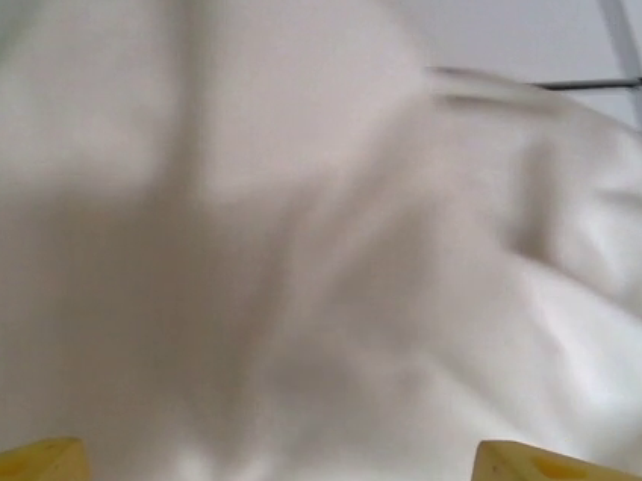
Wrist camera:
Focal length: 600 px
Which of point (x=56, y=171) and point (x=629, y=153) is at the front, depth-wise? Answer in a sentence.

For point (x=56, y=171) versus point (x=629, y=153), closer to the camera is point (x=56, y=171).

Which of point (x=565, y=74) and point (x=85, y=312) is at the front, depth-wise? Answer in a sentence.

For point (x=565, y=74) versus point (x=85, y=312), closer to the camera is point (x=85, y=312).

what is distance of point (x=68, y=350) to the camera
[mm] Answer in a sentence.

The estimated depth of point (x=68, y=350) from the camera is 168 mm.

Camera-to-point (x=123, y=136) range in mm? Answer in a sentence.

The distance from the camera to point (x=123, y=136) comes out to 182 mm.

